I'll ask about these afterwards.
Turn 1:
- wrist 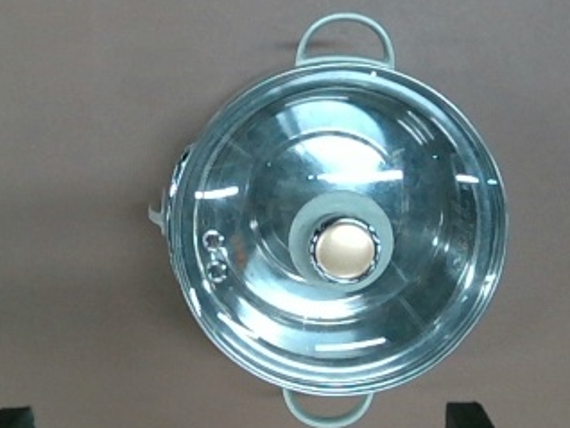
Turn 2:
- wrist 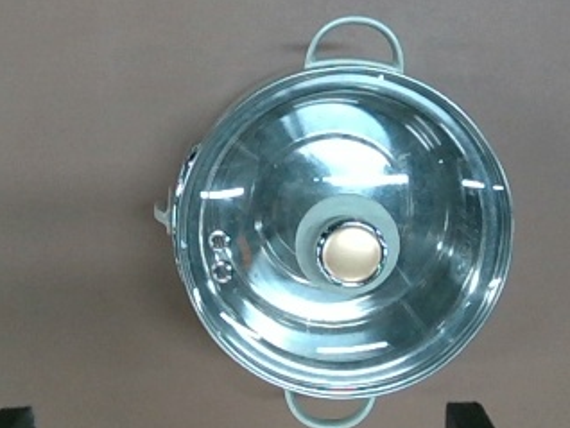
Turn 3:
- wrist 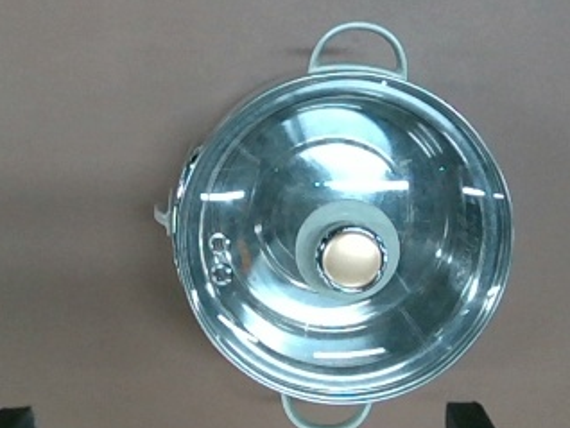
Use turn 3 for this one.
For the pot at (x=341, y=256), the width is 24 cm.
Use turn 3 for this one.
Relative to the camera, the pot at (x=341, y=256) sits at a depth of 45 cm.
